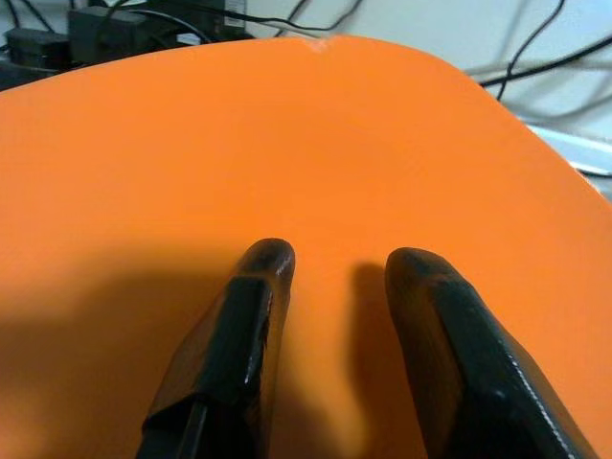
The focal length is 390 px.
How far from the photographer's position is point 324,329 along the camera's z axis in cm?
10.0

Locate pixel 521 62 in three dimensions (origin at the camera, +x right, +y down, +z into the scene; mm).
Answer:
(221, -172, 392)

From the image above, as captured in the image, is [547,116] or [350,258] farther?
[547,116]

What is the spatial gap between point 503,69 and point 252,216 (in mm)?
388

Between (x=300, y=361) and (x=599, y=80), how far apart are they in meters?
0.452

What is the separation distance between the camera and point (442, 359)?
0.064 metres

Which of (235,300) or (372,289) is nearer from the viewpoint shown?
(235,300)

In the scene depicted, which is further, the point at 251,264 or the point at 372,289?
the point at 372,289

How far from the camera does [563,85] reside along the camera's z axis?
39.7 centimetres

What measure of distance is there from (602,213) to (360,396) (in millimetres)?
118

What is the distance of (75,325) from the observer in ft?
0.299

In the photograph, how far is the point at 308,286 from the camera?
10.8 cm

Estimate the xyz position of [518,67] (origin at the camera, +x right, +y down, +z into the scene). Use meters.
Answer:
(0.220, -0.168, 0.394)

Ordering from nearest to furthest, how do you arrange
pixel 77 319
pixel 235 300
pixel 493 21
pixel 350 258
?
pixel 235 300
pixel 77 319
pixel 350 258
pixel 493 21

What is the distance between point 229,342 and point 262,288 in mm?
13

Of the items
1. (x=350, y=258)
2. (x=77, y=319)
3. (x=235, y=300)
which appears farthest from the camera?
(x=350, y=258)

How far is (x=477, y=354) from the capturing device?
0.199ft

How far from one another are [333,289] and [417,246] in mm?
31

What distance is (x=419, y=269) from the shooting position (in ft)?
0.272

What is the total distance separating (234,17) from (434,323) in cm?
48.0

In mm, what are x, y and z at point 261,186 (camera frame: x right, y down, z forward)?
(-15, -15, 132)

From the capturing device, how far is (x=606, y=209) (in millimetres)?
140

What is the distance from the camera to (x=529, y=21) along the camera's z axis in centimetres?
37.2
